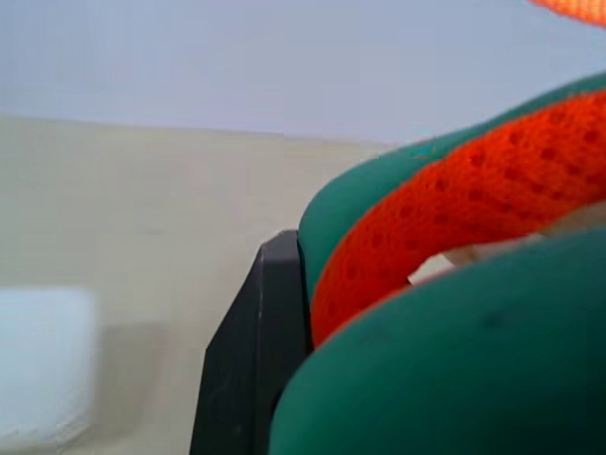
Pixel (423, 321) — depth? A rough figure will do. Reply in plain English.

66 millimetres, roughly.

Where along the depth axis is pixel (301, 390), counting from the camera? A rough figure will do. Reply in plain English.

Close to 71 millimetres.

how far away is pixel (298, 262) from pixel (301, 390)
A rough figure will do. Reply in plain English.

roughly 21 millimetres

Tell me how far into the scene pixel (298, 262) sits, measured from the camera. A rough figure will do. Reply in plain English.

I'd say 81 millimetres.

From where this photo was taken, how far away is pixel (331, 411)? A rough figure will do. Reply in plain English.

Its depth is about 65 millimetres.

